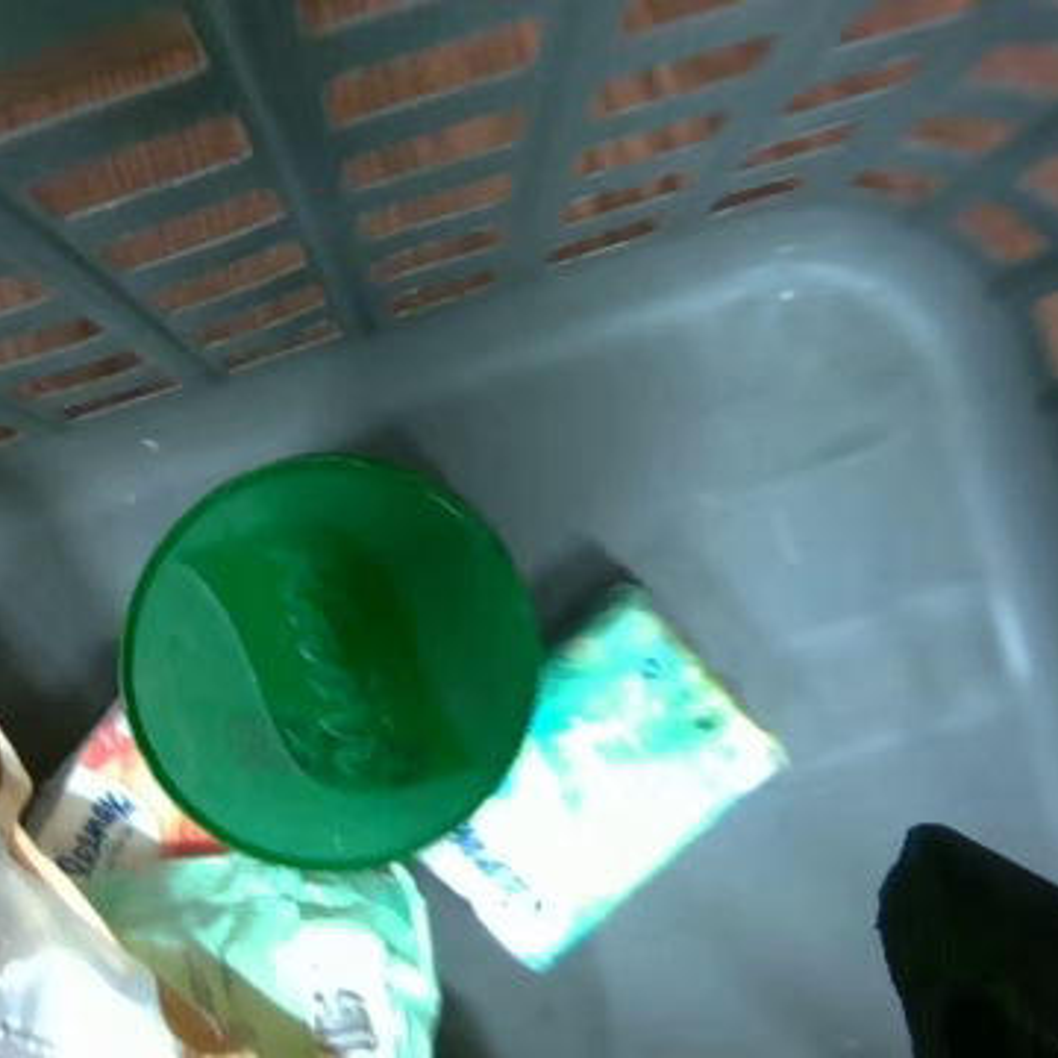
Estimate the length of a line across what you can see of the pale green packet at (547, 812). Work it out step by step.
True size: about 7.3 cm
Edges: (459, 889), (707, 673)
Size in the image = sqrt((707 - 459)^2 + (889 - 673)^2) = 329 px
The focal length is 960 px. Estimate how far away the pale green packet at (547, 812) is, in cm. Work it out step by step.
Distance from the camera = focal length * true size / size in the image = 960 * 7.3 / 329 = 21.3 cm
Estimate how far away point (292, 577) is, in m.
0.149
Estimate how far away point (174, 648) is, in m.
0.149
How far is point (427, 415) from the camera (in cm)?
22.8
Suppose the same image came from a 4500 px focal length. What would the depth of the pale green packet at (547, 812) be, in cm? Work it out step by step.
Distance from the camera = focal length * true size / size in the image = 4500 * 7.3 / 329 = 99.8 cm
